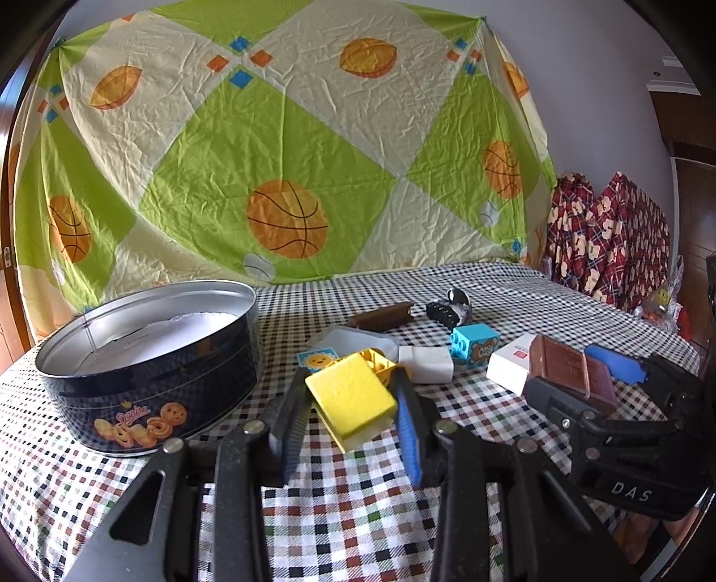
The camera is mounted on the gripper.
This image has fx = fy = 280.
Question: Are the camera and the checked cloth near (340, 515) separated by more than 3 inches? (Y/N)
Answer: Y

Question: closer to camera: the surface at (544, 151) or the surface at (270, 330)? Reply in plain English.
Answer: Closer: the surface at (270, 330)

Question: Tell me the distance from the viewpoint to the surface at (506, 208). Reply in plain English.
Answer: I'd say 23.5 inches.

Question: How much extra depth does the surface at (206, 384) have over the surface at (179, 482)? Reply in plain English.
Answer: Roughly 4.7 inches farther from the camera.

